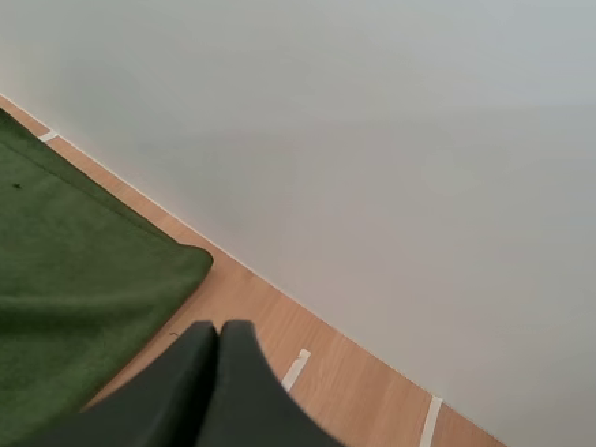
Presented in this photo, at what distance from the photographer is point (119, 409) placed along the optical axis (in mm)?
72

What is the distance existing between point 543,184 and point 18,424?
0.50 meters

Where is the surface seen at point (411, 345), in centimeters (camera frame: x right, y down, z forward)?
(13.4, 14.4, 63.6)

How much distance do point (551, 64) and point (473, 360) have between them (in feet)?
1.10

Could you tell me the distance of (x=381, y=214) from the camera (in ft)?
1.87

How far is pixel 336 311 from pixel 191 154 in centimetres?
26.1

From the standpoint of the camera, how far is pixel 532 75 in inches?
17.54

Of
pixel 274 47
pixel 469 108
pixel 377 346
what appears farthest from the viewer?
pixel 377 346

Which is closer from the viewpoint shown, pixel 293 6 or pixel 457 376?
pixel 293 6

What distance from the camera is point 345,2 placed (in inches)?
18.80

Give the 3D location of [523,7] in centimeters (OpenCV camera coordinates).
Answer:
(18.3, -17.6, 42.4)

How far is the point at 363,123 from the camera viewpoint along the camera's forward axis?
528 millimetres

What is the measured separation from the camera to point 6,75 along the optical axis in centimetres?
70.6

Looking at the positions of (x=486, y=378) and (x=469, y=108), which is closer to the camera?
(x=469, y=108)

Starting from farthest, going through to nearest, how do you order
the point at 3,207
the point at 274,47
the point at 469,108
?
the point at 3,207 > the point at 274,47 > the point at 469,108

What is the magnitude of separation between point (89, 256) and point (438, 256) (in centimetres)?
38.3

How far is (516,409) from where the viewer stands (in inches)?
24.26

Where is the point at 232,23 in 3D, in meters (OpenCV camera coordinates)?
(-0.068, -0.206, 0.533)

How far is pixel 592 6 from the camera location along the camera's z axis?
0.41 m

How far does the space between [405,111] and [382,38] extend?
0.234ft

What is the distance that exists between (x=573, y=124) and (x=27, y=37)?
25.09 inches

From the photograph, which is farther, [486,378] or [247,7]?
[486,378]

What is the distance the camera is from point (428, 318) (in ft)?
1.99
